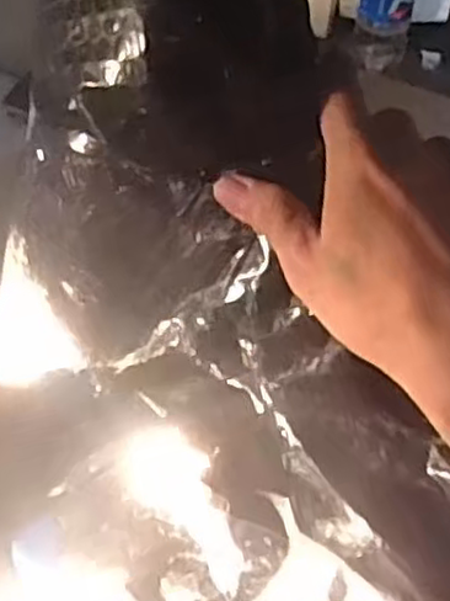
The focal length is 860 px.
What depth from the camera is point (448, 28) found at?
817 millimetres

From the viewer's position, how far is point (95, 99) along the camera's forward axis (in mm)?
354

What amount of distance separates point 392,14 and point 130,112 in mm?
480

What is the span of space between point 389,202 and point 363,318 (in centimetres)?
4.4

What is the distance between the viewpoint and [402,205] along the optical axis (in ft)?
1.01

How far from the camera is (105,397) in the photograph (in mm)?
449

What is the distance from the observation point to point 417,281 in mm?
293

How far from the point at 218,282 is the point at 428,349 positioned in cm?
13.0

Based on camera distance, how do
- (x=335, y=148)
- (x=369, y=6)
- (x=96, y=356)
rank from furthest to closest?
(x=369, y=6) → (x=96, y=356) → (x=335, y=148)

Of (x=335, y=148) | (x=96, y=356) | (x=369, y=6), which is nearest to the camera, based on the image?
(x=335, y=148)

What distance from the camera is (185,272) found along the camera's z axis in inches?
15.57

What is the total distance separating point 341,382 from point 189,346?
0.08 m

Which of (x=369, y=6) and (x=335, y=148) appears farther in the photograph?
(x=369, y=6)

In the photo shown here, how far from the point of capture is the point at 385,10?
0.75m

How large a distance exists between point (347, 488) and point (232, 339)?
0.274 ft

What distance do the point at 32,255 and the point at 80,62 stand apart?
0.12 meters

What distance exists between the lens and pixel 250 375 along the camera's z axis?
0.40 meters

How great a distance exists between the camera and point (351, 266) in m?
0.31

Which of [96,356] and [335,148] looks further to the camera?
[96,356]

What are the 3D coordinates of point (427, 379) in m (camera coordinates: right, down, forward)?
(0.067, 0.026, 0.287)

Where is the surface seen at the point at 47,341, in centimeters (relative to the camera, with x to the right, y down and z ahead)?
(-10.3, 2.3, 50.3)

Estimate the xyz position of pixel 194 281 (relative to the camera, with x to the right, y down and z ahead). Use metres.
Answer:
(-0.014, -0.009, 0.397)
